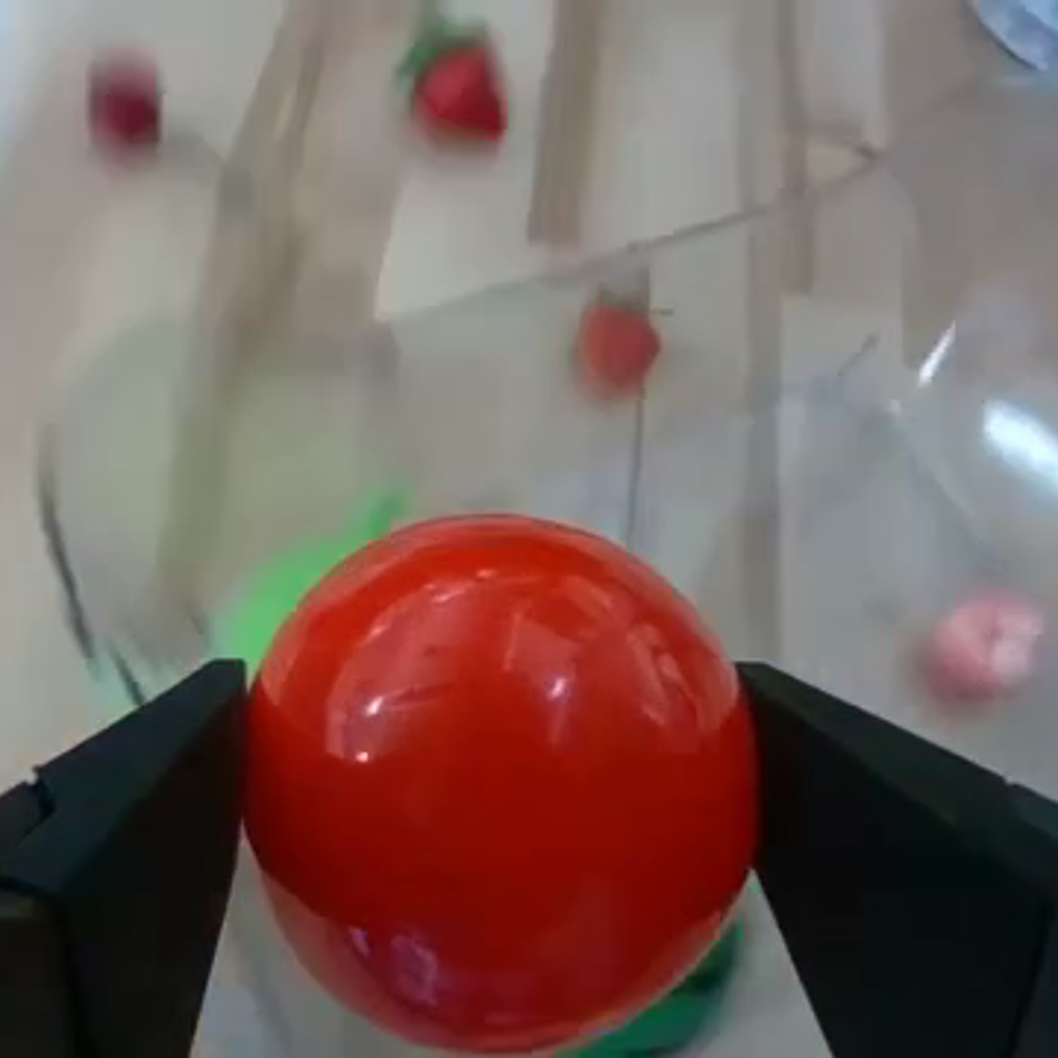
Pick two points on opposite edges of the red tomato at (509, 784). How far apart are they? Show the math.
Actual size ≈ 4.9 cm
Edges: (248, 784), (753, 784)
Size in pixels = 753 - 248 = 505 px
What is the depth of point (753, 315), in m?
0.315
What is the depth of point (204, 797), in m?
0.087
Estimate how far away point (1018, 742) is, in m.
0.262
